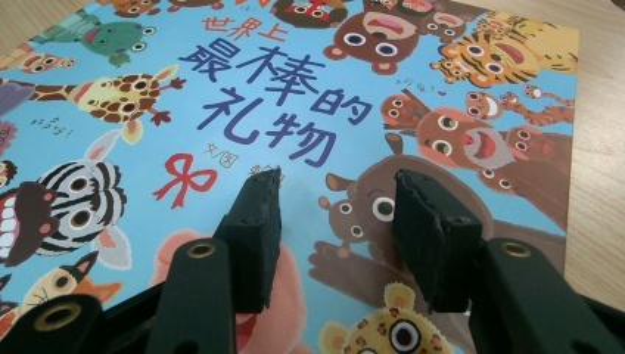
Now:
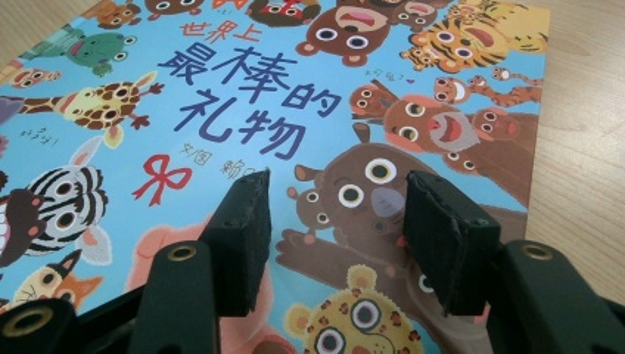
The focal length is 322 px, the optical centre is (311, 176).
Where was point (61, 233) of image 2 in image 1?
[75, 233]
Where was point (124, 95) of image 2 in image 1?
[143, 87]
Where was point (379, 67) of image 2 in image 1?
[410, 76]
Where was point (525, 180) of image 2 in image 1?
[562, 203]
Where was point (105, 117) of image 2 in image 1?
[123, 110]
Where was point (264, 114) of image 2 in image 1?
[292, 117]
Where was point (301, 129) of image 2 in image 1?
[331, 135]
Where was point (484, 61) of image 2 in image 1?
[515, 77]
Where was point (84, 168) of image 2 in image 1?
[101, 164]
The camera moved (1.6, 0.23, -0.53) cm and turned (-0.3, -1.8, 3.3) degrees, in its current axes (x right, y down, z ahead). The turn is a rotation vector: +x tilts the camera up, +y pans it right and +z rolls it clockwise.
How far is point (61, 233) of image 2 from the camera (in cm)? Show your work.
Match in image 1: (75, 233)
Lens distortion: small
Without the rotation = (75, 233) rotated by (0.3, 1.8, -3.3) degrees = (94, 243)
Parallax in x = 94 - 61 = 33 px
Pixels from centre = 94 - 311 = -217 px
Depth = (focal length × move right - pixels from centre × move ahead) / parallax = (322 × 1.6 - (-217) × (-0.53)) / 33 = (515.2 - 115.01) / 33 = 400.19 / 33 = 12.1 cm
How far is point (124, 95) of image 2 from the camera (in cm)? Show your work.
Match in image 1: (143, 87)
Lens distortion: small
Without the rotation = (143, 87) rotated by (0.3, 1.8, -3.3) degrees = (151, 96)
Parallax in x = 151 - 124 = 27 px
Pixels from centre = 151 - 311 = -160 px
Depth = (focal length × move right - pixels from centre × move ahead) / parallax = (322 × 1.6 - (-160) × (-0.53)) / 27 = (515.2 - 84.8) / 27 = 430.4 / 27 = 15.9 cm
